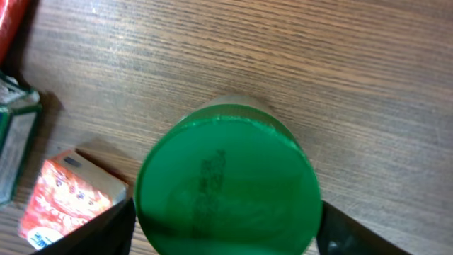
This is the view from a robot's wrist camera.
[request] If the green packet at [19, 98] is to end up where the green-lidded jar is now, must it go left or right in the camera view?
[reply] Right.
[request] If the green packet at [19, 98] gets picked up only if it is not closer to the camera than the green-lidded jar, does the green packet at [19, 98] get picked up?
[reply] Yes.
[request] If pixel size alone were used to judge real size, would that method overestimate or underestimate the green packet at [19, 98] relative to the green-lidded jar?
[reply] Underestimate.
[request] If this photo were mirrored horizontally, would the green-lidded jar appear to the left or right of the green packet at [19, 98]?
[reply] Left.
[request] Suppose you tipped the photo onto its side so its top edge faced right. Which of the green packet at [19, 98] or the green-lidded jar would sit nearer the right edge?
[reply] The green packet.
